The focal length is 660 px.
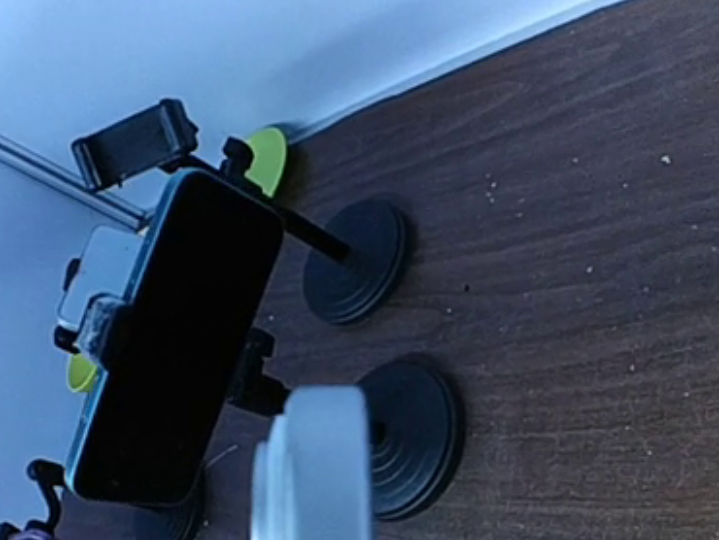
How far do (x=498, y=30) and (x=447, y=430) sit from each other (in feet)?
1.197

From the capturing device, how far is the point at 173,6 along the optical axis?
603mm

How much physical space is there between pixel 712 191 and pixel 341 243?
0.287 meters

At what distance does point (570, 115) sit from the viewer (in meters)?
0.457

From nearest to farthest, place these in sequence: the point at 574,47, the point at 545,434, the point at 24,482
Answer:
the point at 545,434 < the point at 574,47 < the point at 24,482

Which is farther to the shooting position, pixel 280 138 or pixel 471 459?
pixel 280 138

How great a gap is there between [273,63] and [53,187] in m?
0.466

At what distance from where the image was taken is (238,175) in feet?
1.516

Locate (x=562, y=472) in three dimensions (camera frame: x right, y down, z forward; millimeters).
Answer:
(116, 114, 350)

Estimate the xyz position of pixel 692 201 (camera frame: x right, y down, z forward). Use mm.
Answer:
(200, -43, 361)

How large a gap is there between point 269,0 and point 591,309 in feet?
1.344

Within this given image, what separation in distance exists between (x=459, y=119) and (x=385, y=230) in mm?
115

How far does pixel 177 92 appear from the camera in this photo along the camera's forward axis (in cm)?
73.1

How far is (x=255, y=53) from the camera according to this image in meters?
0.653

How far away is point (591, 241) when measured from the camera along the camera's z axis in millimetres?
403

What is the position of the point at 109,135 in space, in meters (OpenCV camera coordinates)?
(-0.153, -0.085, 0.382)

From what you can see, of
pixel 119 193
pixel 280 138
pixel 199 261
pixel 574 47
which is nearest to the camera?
pixel 199 261

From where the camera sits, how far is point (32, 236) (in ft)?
2.953

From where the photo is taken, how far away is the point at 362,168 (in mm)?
613

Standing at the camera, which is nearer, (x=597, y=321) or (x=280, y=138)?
(x=597, y=321)

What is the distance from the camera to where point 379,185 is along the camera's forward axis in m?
0.584

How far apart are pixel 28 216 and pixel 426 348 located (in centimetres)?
71.0

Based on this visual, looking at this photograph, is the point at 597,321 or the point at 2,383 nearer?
the point at 597,321
